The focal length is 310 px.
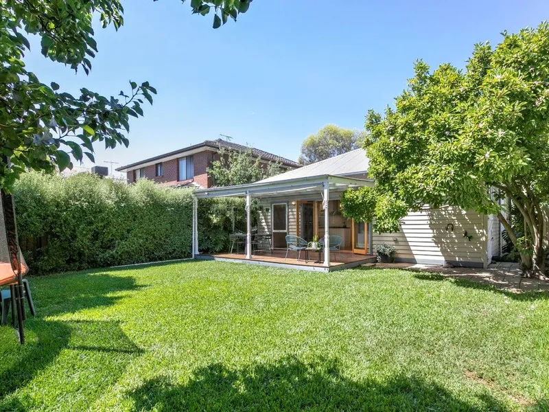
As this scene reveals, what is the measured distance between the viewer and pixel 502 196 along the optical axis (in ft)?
28.6

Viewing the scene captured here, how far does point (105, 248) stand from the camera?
11086 mm

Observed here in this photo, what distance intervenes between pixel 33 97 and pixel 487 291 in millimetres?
7970

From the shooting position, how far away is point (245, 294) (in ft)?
21.4

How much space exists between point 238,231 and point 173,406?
41.2ft

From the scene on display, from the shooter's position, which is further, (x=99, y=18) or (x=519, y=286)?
(x=519, y=286)

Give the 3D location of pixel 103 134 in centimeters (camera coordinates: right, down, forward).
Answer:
(-113, -47, 202)

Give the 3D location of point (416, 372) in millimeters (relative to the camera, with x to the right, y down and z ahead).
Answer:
(1504, 1758, 3244)

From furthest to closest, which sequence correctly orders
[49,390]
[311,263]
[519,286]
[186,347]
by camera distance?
[311,263] → [519,286] → [186,347] → [49,390]

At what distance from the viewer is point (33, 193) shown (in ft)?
30.7

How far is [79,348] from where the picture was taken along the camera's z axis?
3.89m

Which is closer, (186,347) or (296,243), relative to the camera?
(186,347)

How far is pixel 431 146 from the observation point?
6.48 meters

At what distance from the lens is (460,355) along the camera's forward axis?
3650mm

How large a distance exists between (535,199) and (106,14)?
9.71m

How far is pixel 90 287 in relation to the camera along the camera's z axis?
745 centimetres

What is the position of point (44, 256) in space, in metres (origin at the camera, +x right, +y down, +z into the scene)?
(-7.22, 1.59, 9.66)

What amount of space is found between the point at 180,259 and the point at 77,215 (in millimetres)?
4159

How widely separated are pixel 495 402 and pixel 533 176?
679 cm

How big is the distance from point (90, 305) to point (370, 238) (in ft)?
31.5

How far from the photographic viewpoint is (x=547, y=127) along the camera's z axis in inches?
230

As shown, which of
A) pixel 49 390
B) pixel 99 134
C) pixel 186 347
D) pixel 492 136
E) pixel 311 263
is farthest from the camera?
pixel 311 263

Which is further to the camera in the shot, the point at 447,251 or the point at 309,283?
the point at 447,251
